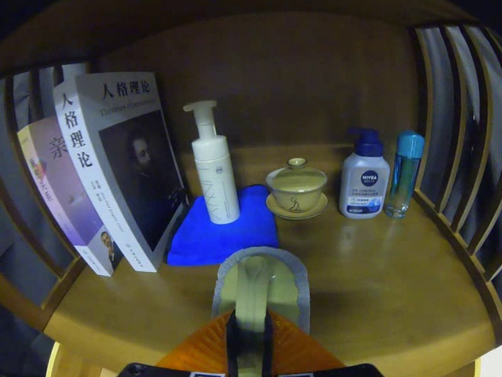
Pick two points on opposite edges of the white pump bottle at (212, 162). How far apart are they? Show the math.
Physical size ≈ 4.2 cm
Edges: (196, 166), (231, 159)
Apparent size = √((231 − 196)² + (166 − 159)²) = 36 px
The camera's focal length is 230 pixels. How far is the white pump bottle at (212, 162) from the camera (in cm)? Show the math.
Distance from the camera = focal length × physical size / apparent size = 230 × 4.2 / 36 = 26.8 cm
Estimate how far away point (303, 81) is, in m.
0.260
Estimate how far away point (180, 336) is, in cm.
18.5
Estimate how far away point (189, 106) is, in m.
0.206
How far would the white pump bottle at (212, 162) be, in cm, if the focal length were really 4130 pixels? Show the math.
Distance from the camera = focal length × physical size / apparent size = 4130 × 4.2 / 36 = 481.8 cm
